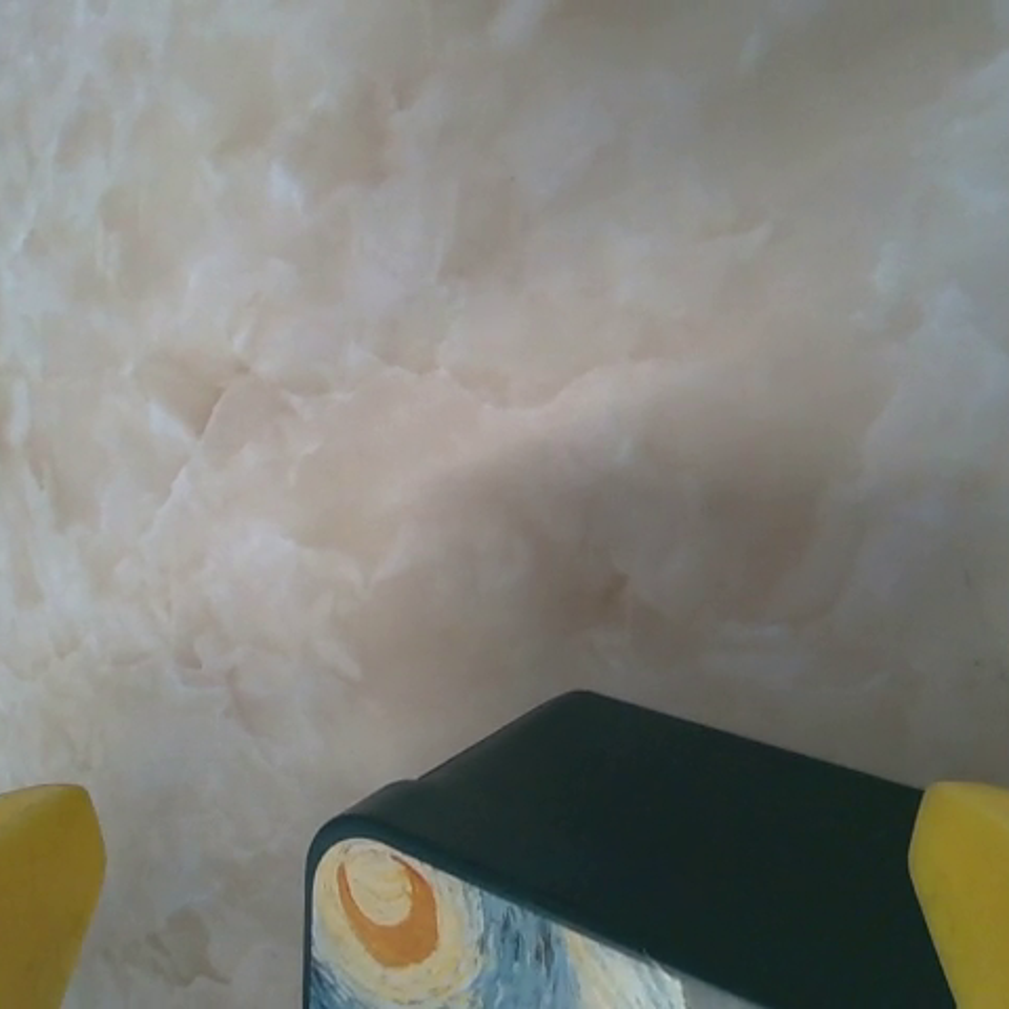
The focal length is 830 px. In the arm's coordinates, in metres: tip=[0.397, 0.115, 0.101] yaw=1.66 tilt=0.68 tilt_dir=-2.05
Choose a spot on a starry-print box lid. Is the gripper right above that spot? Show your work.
Starry-print box lid: pixel (738, 862)
Going straight down, the gripper lands at: (756, 646)
Gap right in the picture ≈ 0.013 m, ignoring height (the point only appears left of the landing spot because of the viewpoint)
Gap up in the picture ≈ -0.018 m
Picture right, in the arm's axes = (cos(yaw), sin(yaw)) = (cos(1.66), sin(1.66)) = (-0.089, 0.996)
Picture up, in the arm's axes = (-sin(yaw), cos(yaw)) = (-0.996, -0.089)
Move = gap right · picture right + gap up · picture up = 0.013 · (-0.089, 0.996) + (-0.018) · (-0.996, -0.089) = (0.017, 0.015) m
Goal = tip + move = (0.397, 0.115) + (0.017, 0.015) = (0.414, 0.130) m
Distance to move = √(0.017² + 0.015²) = 0.023 m
Lined up (within 0.02 m)? 0.023 ≥ 0.02, so no
